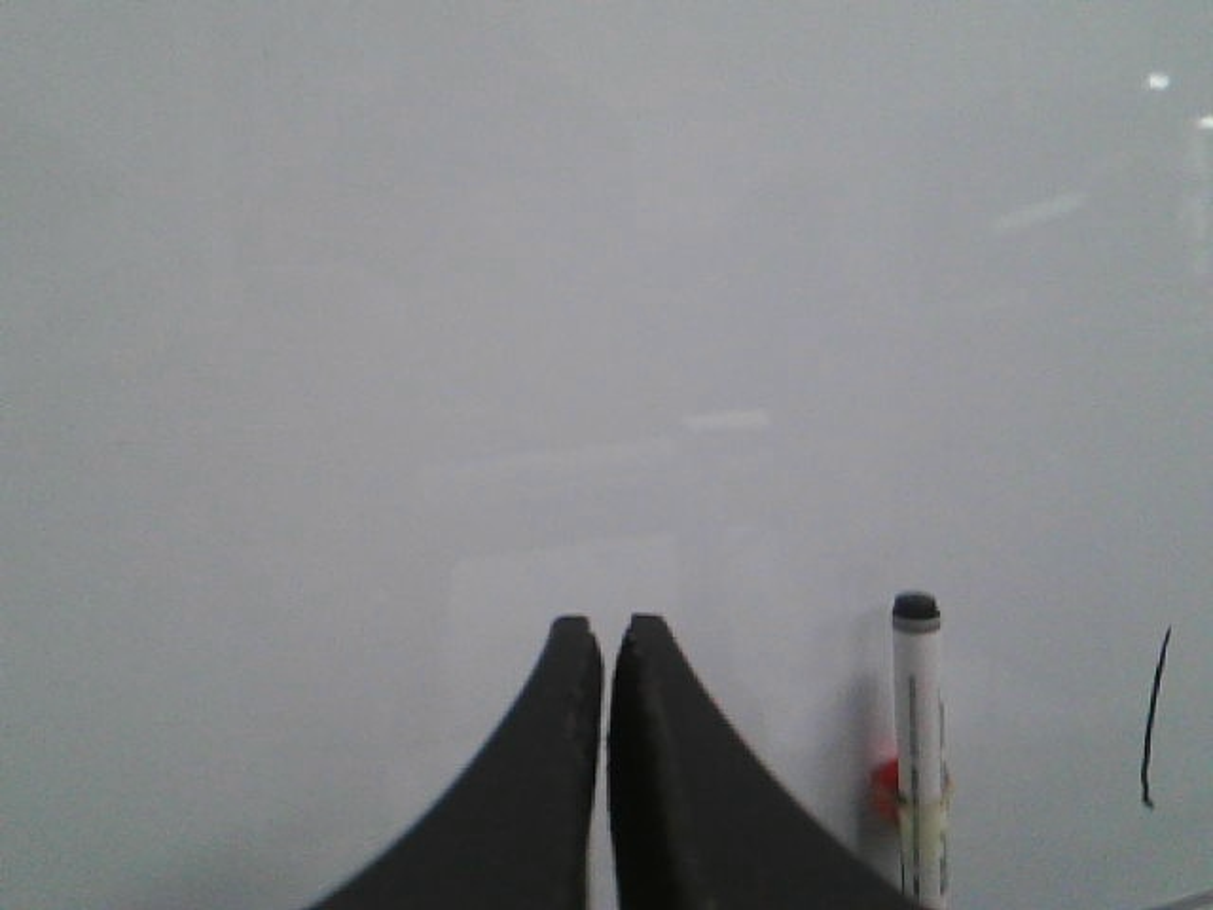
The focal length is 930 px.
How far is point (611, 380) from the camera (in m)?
0.28
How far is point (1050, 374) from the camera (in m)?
0.33
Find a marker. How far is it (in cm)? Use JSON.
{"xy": [920, 749], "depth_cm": 30.2}
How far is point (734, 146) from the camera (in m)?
0.29
